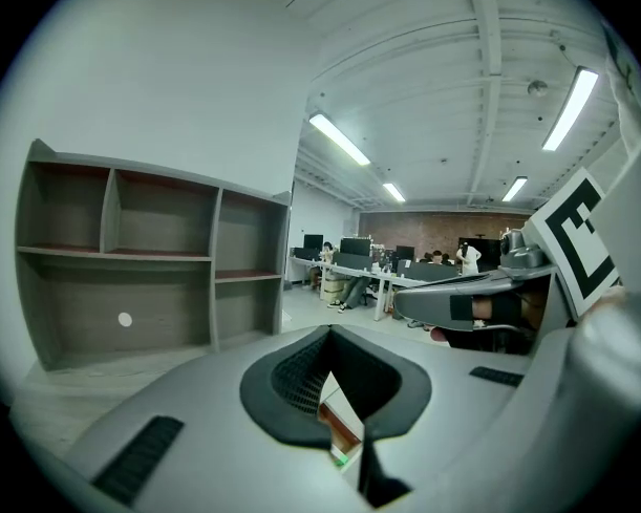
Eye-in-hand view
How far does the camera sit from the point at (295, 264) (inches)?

The depth is 152.8 in.

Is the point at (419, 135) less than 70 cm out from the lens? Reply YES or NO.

NO.

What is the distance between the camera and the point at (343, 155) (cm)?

265.1 cm.

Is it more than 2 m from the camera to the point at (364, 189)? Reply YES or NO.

YES.

